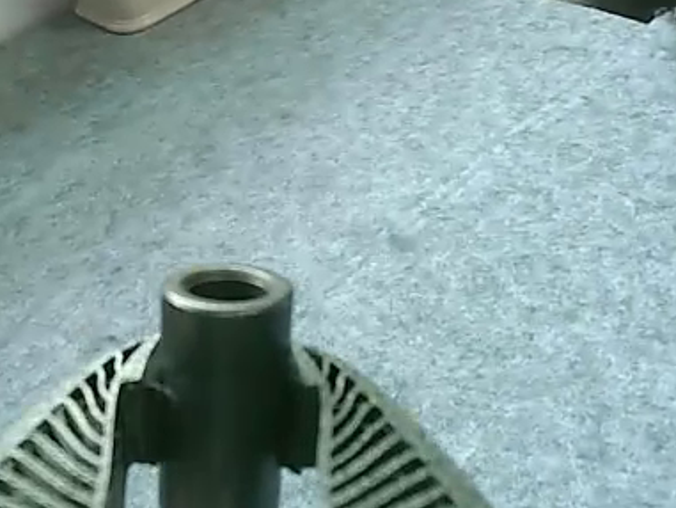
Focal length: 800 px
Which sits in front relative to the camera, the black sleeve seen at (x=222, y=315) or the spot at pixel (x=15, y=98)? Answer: the black sleeve seen at (x=222, y=315)
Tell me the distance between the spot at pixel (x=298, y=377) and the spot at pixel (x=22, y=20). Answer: Estimated: 46.8 cm.
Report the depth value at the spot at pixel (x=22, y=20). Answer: Estimated at 50.0 cm.
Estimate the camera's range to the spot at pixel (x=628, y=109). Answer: Its depth is about 38.7 cm.
